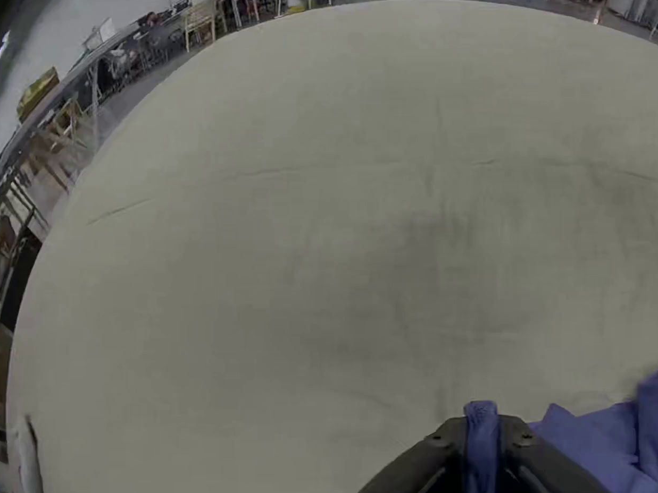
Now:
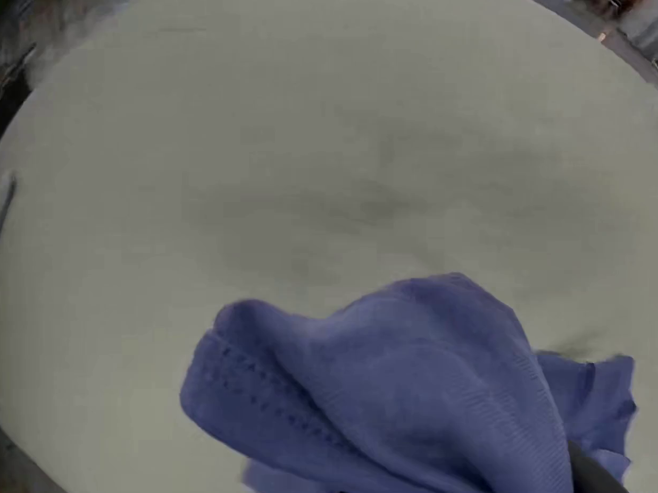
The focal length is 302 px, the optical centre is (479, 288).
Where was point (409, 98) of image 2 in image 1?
[416, 237]
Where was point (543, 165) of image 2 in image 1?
[652, 271]
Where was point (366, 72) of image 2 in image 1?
[341, 210]
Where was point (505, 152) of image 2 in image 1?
[595, 280]
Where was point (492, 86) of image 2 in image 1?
[535, 153]
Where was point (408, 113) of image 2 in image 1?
[423, 273]
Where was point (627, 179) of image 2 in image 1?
out of view
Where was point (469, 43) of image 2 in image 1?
[478, 93]
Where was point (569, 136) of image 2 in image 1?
out of view
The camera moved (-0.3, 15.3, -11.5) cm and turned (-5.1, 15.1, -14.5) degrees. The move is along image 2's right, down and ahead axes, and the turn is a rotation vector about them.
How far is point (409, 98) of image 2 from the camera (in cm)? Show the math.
In image 1: (416, 237)
Lens distortion: too large to triangulate
Depth by eye ≈ 30.6 cm
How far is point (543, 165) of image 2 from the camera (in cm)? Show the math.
In image 1: (652, 271)
Lens distortion: too large to triangulate
Depth by eye ≈ 36.8 cm
